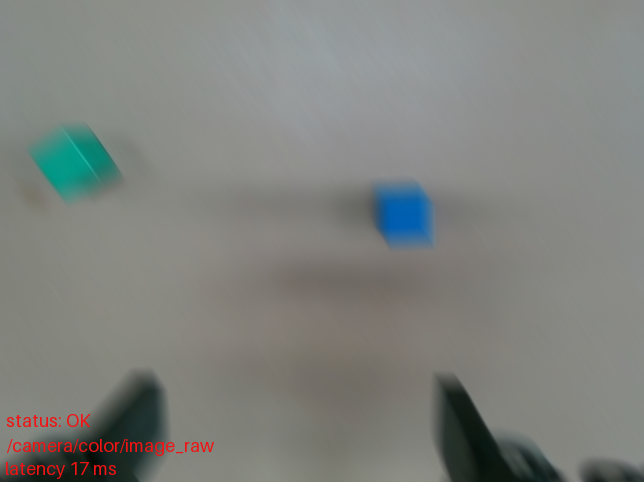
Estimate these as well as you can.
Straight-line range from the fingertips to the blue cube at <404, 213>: 345 millimeters.
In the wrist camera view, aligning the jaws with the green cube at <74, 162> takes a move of 258 millimeters to the left and 83 millimeters up.
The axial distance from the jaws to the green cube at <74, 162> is 337 millimeters.
